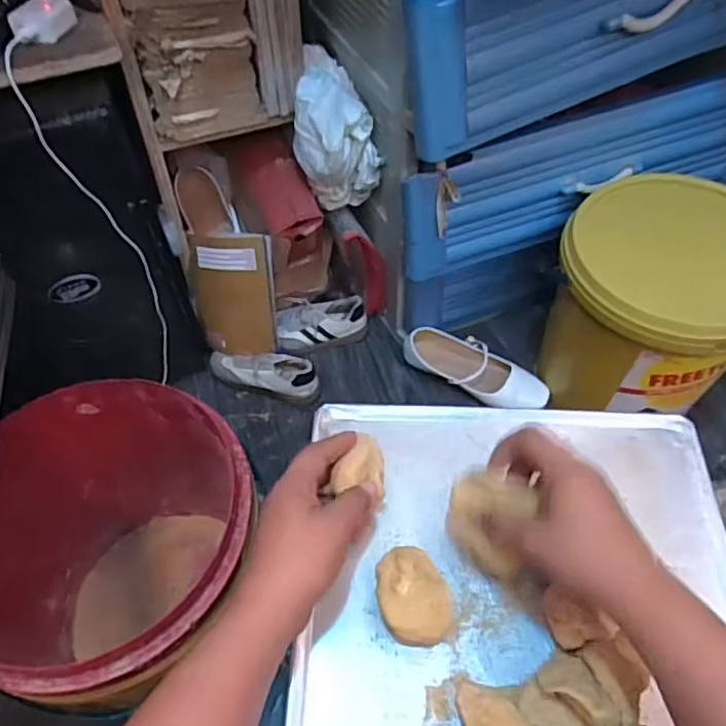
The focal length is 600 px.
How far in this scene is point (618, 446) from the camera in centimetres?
51.1

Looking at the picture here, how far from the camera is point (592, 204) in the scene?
0.823 metres

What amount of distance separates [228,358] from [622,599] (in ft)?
2.590

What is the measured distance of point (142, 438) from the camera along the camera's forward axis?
0.713m

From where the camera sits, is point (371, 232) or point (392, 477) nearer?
point (392, 477)

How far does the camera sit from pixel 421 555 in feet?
1.412

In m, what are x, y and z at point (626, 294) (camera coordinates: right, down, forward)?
(0.333, -0.086, 0.761)

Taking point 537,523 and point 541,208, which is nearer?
point 537,523

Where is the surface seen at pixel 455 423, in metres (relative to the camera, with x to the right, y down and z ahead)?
(0.081, 0.053, 0.531)

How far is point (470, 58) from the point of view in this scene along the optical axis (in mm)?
646

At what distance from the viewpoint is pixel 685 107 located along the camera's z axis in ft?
2.806

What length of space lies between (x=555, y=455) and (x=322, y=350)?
708 millimetres

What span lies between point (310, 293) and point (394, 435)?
23.32 inches

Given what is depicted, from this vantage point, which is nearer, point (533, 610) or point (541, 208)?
point (533, 610)

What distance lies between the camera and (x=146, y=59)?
2.403 feet

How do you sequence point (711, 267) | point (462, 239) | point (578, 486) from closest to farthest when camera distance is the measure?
point (578, 486) → point (711, 267) → point (462, 239)

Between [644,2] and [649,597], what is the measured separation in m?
0.657

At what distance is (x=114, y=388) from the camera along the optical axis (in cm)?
62.8

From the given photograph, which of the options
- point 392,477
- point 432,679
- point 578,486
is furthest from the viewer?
point 392,477

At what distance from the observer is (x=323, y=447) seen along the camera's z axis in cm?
43.5

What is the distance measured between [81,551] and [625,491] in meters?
0.649

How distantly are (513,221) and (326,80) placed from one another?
0.330 m

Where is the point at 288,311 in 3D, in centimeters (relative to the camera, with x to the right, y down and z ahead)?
(-13.0, -9.0, 105.0)
